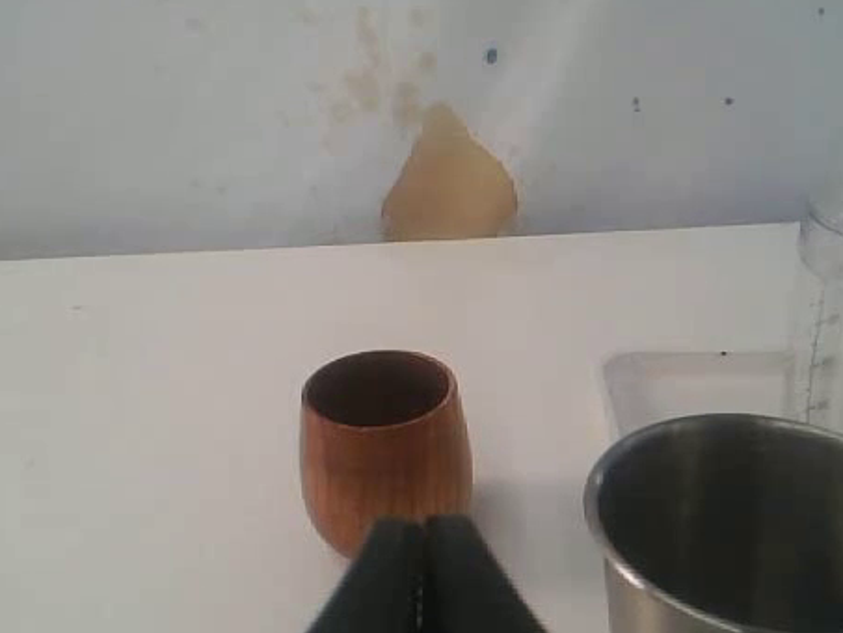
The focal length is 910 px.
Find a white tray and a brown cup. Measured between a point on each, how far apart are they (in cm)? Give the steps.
White tray: at (654, 388), depth ≈ 51.8 cm
Brown cup: at (384, 440), depth ≈ 35.3 cm
Gap across the image ≈ 14.9 cm
Depth gap = 51.8 - 35.3 = 16.5 cm
Distance = sqrt(gap across the image^2 + depth gap^2) = sqrt(14.9^2 + 16.5^2) = 22.2 cm
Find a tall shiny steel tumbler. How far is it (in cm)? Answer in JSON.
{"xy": [782, 561], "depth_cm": 31.7}
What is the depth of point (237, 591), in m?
0.399
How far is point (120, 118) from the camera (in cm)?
68.2
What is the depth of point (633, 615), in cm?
25.6
